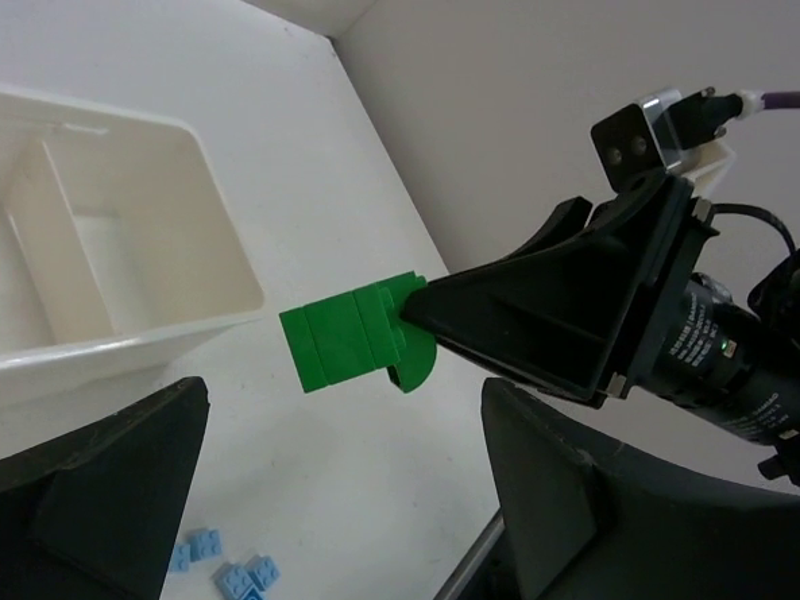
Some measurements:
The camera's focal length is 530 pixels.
Does the white tray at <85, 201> appear on the right-hand side relative to the gripper? Write 1 for yes and 0 for no. Answer: 0
Along the direction of approach, how far does the white tray lie ahead of the tips? (Unit: cm) Answer: Around 21.0 cm to go.
What's the depth to the green lego at <346, 336>? (Unit: cm) Answer: Approximately 19.7 cm.
What's the lateral misalignment of the green lego at <346, 336> relative to the jaws? (Unit: cm) Answer: 0.3 cm left, more or less.
